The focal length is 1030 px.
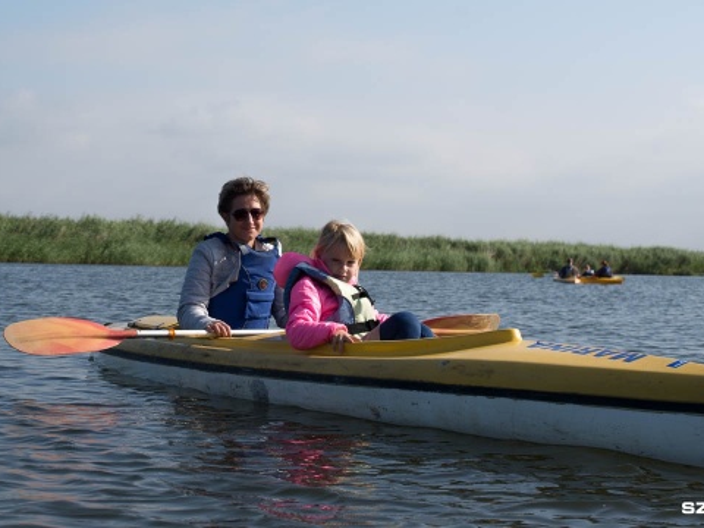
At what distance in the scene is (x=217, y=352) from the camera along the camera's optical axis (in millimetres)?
6557

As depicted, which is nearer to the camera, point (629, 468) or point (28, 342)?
point (629, 468)

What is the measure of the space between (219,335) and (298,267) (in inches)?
43.0

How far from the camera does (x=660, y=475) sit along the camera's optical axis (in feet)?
14.9

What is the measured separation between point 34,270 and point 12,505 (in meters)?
21.9

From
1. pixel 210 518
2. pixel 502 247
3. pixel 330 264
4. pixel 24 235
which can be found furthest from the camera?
pixel 502 247

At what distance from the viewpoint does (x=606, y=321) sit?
15161 mm

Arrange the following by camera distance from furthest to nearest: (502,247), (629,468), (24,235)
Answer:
(502,247), (24,235), (629,468)

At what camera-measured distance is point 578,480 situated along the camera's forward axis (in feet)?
14.8

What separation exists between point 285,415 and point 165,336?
1.27m

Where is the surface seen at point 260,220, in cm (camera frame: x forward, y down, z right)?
(676, -28, -60)

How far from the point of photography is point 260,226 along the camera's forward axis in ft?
22.4

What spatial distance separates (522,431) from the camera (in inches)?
200

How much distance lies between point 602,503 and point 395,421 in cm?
158

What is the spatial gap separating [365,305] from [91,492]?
226 cm

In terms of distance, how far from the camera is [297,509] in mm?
3986

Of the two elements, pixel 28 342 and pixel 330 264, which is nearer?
pixel 330 264

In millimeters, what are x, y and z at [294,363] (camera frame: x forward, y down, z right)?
(5997, 576, -337)

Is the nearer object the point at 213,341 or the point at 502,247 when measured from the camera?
the point at 213,341

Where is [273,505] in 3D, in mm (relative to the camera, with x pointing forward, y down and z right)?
(4028, 943, -307)

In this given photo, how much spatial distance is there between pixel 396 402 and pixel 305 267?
0.89 m

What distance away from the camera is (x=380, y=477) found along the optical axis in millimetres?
4544

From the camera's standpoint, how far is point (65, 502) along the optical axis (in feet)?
13.0
